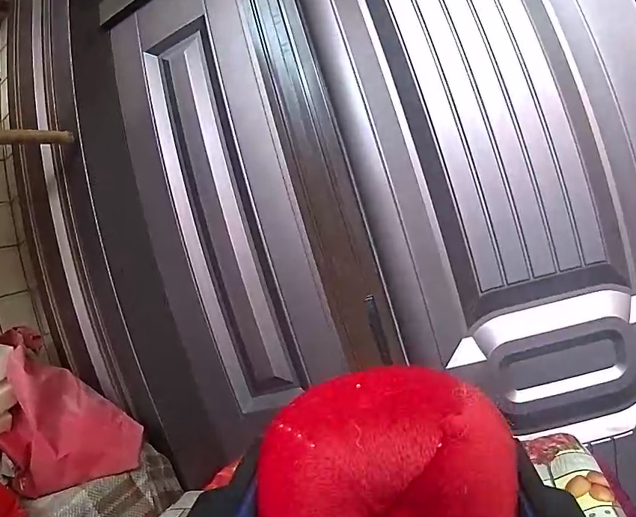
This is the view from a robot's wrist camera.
> From where this photo was taken, how far away is the spot at [602, 225]? In centimeters, please. Reply in plain English.
83.0cm.
> From where this photo was taken, how far away is the spot at [593, 165]? In centimeters, please. Reply in plain English.
82.5cm.
> From where this photo was taken, how far away is the spot at [179, 253]? In centimeters, please. Reply in plain English.
117.4cm.
